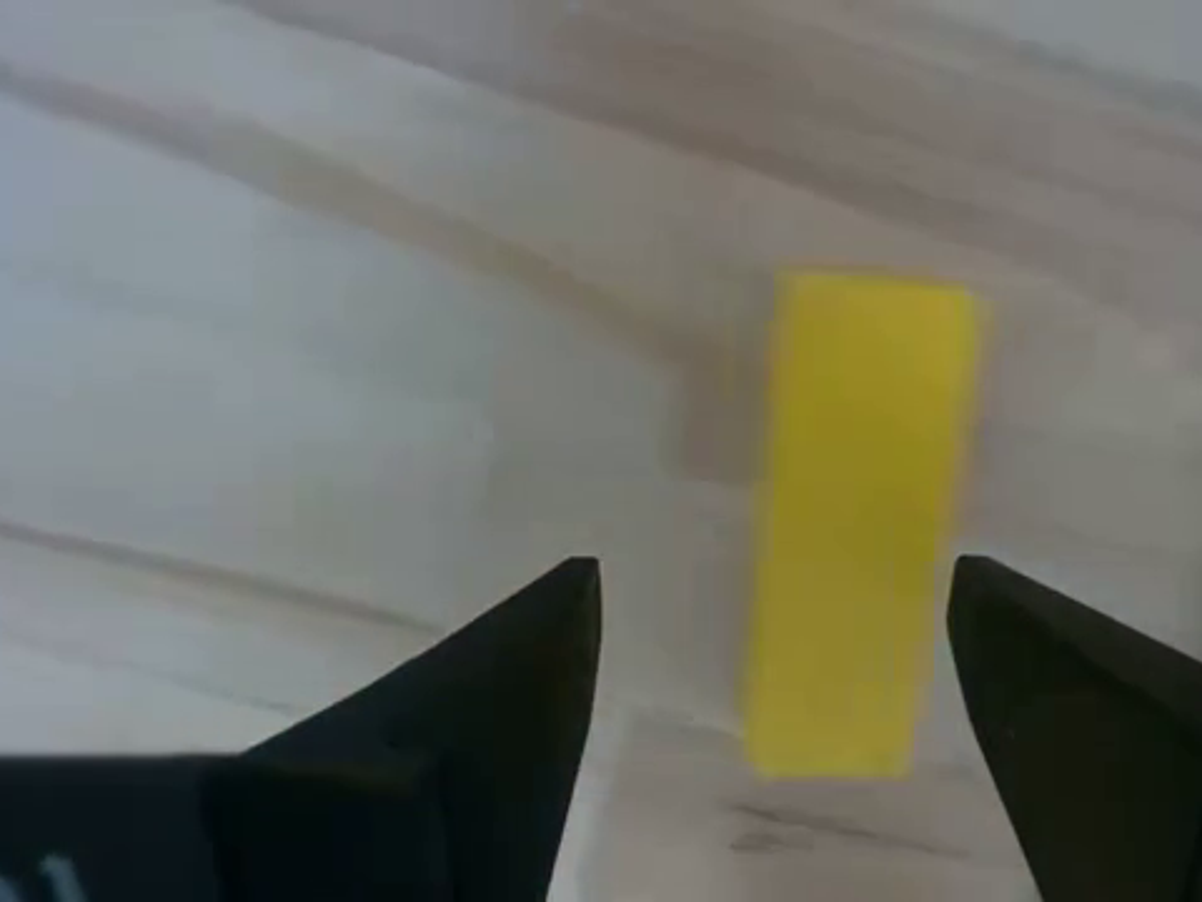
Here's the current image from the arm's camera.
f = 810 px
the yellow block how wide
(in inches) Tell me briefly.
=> Just about 1.2 inches.
